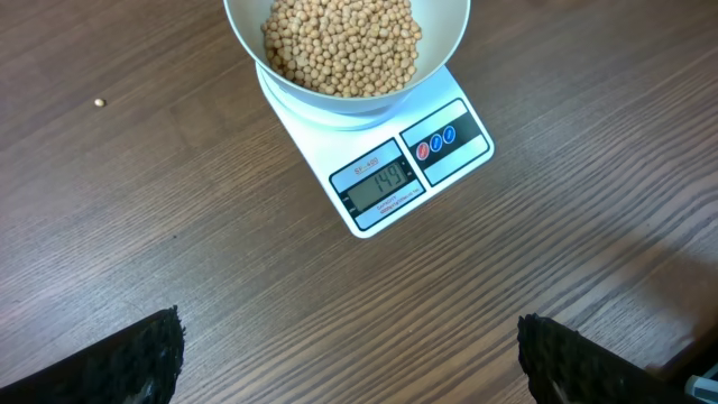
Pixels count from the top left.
Query: Depth to the white bowl at column 450, row 45, please. Give it in centimetres.
Result: ~24.9 centimetres
Query: Depth to the white scale at column 392, row 178, please. Give it in centimetres.
Result: ~31.4 centimetres
Query: Depth to the spot at column 302, row 284, please. Give it in centimetres.
Result: ~31.5 centimetres
Query: Depth to the spot at column 539, row 232, please. Give it in centimetres.
Result: ~34.2 centimetres
Query: Depth to the spot at column 457, row 158, please. Give it in centimetres.
Result: ~32.4 centimetres
Query: Depth to the spot at column 680, row 365, please. Give it in centimetres.
Result: ~33.9 centimetres
Query: What depth would a depth sensor at the camera report for the spot at column 452, row 118? Give it in centimetres.
Result: ~32.5 centimetres
Query: What's the distance to the spot at column 526, row 294 from the camera position? Give it in centimetres.
Result: ~33.3 centimetres
